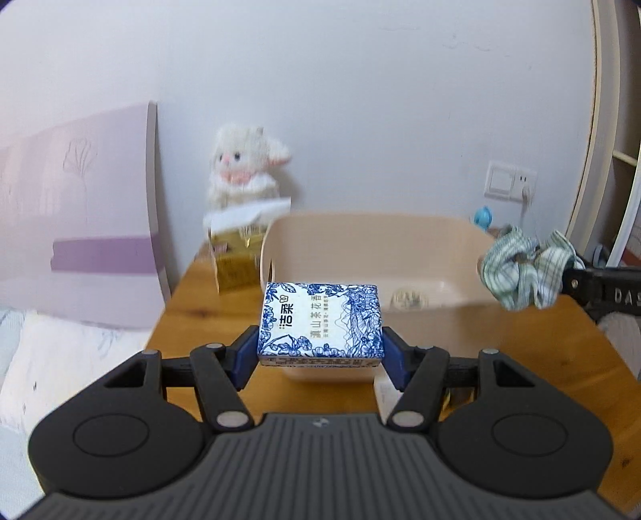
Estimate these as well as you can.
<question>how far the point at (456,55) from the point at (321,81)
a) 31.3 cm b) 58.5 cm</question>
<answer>a) 31.3 cm</answer>
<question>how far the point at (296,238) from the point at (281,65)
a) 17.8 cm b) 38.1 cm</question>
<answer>b) 38.1 cm</answer>
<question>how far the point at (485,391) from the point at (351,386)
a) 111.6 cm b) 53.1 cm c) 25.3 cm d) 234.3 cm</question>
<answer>c) 25.3 cm</answer>
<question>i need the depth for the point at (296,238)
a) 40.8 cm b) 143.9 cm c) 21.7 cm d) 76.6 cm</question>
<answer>a) 40.8 cm</answer>
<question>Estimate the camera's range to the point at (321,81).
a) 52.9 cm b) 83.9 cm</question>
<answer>a) 52.9 cm</answer>
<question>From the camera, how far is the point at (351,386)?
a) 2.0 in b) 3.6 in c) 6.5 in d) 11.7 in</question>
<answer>d) 11.7 in</answer>
